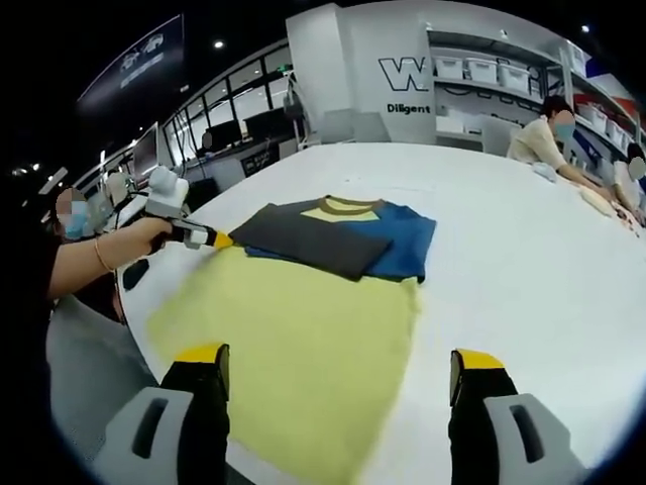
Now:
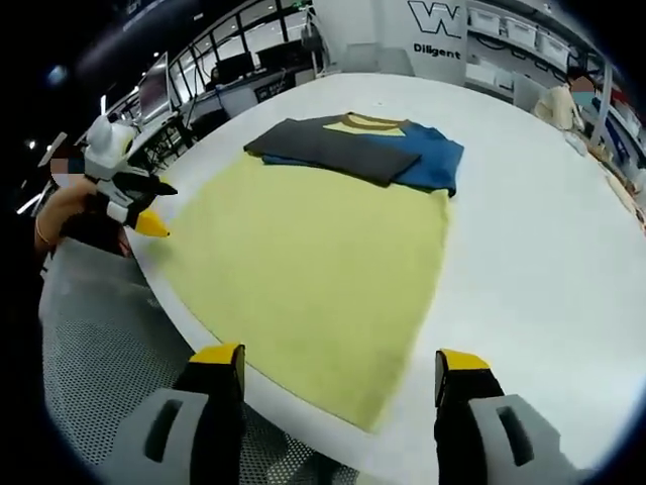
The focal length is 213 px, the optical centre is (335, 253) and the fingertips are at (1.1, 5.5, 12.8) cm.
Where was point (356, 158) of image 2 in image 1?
[330, 251]
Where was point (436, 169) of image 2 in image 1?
[406, 254]
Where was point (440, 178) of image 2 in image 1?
[410, 265]
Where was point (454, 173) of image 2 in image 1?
[424, 256]
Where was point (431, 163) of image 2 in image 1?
[402, 248]
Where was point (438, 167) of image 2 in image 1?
[408, 252]
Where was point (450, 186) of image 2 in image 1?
[419, 273]
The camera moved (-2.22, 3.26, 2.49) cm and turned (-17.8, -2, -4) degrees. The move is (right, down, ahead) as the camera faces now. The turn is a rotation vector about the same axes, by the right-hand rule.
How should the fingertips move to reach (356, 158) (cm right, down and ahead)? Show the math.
Match in image 1: (330, 251)
Lens distortion: too large to triangulate
Depth by eye ~ 27.2 cm
Right of the camera ~ 3.0 cm
Down from the camera ~ -13.1 cm
Offset = (right, down, depth) - fingertips = (3.0, -13.1, 27.2) - (1.1, 5.5, 12.8) = (1.9, -18.6, 14.4) cm
Would the fingertips close on that exact spot? no
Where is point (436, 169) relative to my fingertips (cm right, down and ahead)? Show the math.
Match in image 1: (406, 254)
Lens distortion: too large to triangulate
Depth by eye ~ 23.8 cm
Right of the camera ~ 13.1 cm
Down from the camera ~ -10.9 cm
Offset = (right, down, depth) - fingertips = (13.1, -10.9, 23.8) - (1.1, 5.5, 12.8) = (12.0, -16.4, 11.0) cm
Would the fingertips close on that exact spot? no
